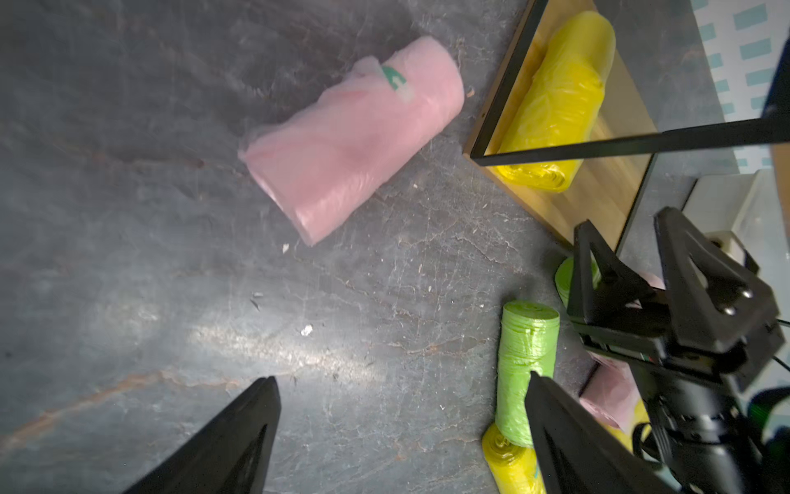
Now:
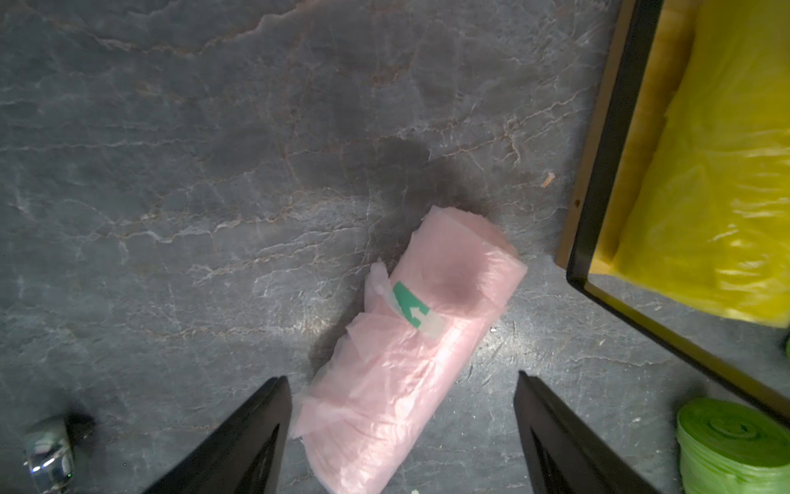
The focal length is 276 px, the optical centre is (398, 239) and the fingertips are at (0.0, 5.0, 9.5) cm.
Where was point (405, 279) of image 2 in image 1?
[392, 65]
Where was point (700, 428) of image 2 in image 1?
[515, 308]
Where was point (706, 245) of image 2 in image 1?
[544, 132]
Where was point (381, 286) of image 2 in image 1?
[369, 65]
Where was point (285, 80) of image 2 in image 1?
out of view
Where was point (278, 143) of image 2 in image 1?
out of view
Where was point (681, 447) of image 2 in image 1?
[502, 328]
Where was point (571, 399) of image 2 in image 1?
[449, 271]
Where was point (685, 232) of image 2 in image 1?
[536, 126]
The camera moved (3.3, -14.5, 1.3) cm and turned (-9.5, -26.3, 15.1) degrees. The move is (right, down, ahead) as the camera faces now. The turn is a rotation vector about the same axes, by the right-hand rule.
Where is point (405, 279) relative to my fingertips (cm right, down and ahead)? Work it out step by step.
In image 1: (392, 65)
Lens distortion: small
With the camera's turn undone = (392, 65) rotated by (9.5, 26.3, -15.1) degrees = (469, -31)
Shift in y = -31 − 279 = -310 px
Pixels from centre = -31 − 239 = -270 px
Depth = (focal length × move down − pixels from centre × move ahead) / shift = (276 × (-14.5) − (-270) × 1.3) / (-310) = (-4002 − (-351)) / (-310) = -3651 / (-310) = 11.8 cm
Right of the camera = (x − centre x) × depth / focal length = (405 − 398) × 11.8 / 276 = 0.3 cm
Down from the camera = (y − centre y) × depth / focal length = (279 − 239) × 11.8 / 276 = 1.7 cm
From the fingertips = (right, down, depth) − fingertips = (0.3, 1.7, 11.8) − (0.0, 5.0, 9.5) = (0.3, -3.3, 2.3) cm
Between the fingers? no
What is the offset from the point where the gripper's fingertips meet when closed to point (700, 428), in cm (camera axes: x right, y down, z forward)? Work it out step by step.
In image 1: (515, 308)
Lens distortion: small
With the camera's turn undone = (515, 308) rotated by (9.5, 26.3, -15.1) degrees = (727, 213)
Shift in y = 213 − 428 = -215 px
Pixels from centre = 213 − 239 = -26 px
Depth = (focal length × move down − pixels from centre × move ahead) / shift = (276 × (-14.5) − (-26) × 1.3) / (-215) = (-4002 − (-33.8)) / (-215) = -3968.2 / (-215) = 18.5 cm
Right of the camera ≈ 20.3 cm
Down from the camera ≈ 11.9 cm
From the fingertips = (right, down, depth) − fingertips = (20.3, 11.9, 18.5) − (0.0, 5.0, 9.5) = (20.3, 6.9, 9.0) cm
Between the fingers? no
